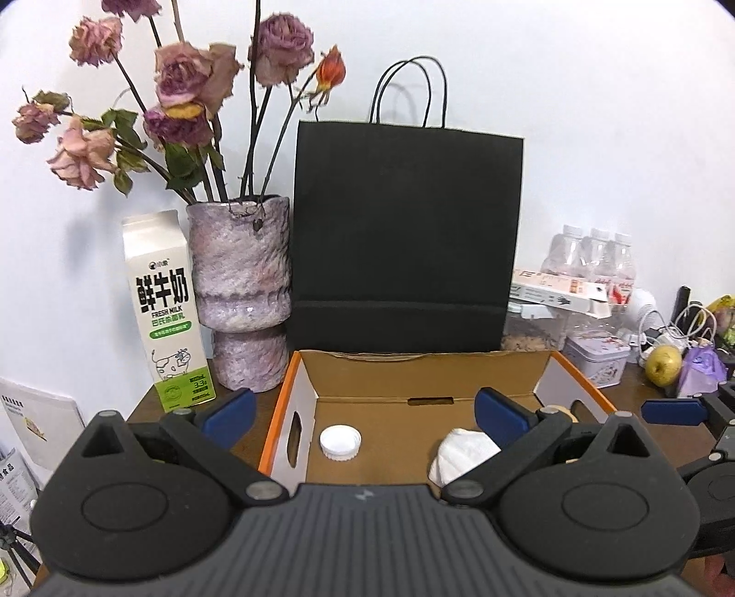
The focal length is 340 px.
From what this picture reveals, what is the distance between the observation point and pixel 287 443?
0.267m

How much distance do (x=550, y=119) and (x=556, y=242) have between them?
19.6 cm

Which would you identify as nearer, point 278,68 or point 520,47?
point 278,68

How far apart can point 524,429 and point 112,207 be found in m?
0.589

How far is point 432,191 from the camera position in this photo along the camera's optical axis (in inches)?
13.41

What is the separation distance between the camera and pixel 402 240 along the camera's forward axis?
35.8 centimetres

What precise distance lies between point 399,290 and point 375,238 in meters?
0.063

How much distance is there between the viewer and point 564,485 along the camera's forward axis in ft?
0.176

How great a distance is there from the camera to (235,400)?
0.389ft

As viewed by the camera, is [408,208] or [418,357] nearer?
[408,208]

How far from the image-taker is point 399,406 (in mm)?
398

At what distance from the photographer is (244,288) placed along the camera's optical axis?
348 millimetres

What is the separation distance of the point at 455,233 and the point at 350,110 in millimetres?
221

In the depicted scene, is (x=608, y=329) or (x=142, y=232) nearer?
(x=142, y=232)

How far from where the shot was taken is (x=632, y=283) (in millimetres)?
454

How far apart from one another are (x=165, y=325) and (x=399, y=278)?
0.263 meters

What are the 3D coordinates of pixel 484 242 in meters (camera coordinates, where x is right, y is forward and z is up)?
(0.130, 0.355, 0.070)

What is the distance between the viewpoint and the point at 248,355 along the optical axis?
1.287 ft

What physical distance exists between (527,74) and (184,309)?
0.566 meters

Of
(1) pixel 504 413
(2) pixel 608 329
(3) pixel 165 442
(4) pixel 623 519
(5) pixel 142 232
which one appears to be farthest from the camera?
(2) pixel 608 329

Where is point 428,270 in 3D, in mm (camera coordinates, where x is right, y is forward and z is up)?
(69, 368, 38)

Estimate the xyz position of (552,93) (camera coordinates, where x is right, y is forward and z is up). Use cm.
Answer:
(28.8, 39.4, 32.7)

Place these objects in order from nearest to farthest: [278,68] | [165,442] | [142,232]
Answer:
1. [165,442]
2. [278,68]
3. [142,232]
